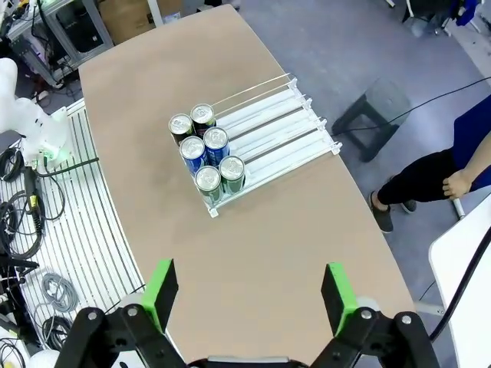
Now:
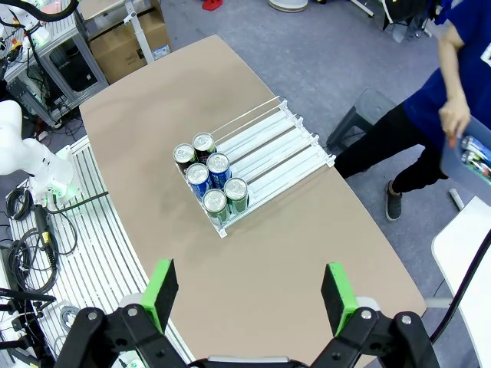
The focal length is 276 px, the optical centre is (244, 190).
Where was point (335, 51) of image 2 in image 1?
[351, 36]
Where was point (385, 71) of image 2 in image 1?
[400, 63]
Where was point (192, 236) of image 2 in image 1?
[182, 213]
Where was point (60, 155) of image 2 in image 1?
[55, 116]
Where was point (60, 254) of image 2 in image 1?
[46, 219]
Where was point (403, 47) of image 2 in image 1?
[422, 42]
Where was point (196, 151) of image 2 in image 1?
[193, 123]
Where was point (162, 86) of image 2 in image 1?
[166, 51]
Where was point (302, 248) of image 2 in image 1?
[296, 237]
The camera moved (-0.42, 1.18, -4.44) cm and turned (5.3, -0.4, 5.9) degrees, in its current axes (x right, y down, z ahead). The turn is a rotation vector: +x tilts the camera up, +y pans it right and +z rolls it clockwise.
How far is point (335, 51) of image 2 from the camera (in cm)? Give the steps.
Match in image 1: (351, 36)
Lens distortion: too large to triangulate
Depth ≈ 207.9 cm
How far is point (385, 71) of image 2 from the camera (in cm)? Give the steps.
Match in image 1: (400, 63)
Lens distortion: too large to triangulate
Depth ≈ 203.1 cm
